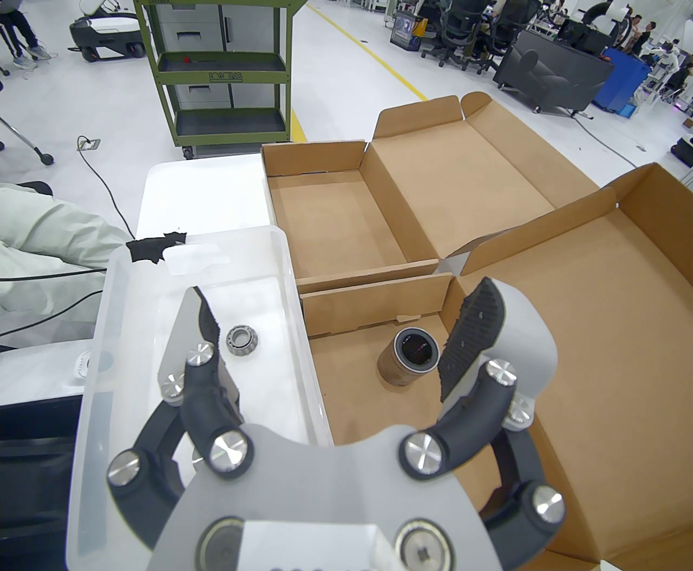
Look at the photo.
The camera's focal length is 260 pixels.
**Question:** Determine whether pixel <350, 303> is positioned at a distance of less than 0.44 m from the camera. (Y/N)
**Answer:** Y

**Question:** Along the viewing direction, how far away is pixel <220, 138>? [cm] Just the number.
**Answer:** 143.5

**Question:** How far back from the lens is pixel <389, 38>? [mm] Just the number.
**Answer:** 3510

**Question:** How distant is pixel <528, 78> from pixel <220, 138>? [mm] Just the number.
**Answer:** 3215

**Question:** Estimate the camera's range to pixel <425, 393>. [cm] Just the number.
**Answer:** 31.6

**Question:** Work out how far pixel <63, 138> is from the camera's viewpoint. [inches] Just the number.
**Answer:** 58.4

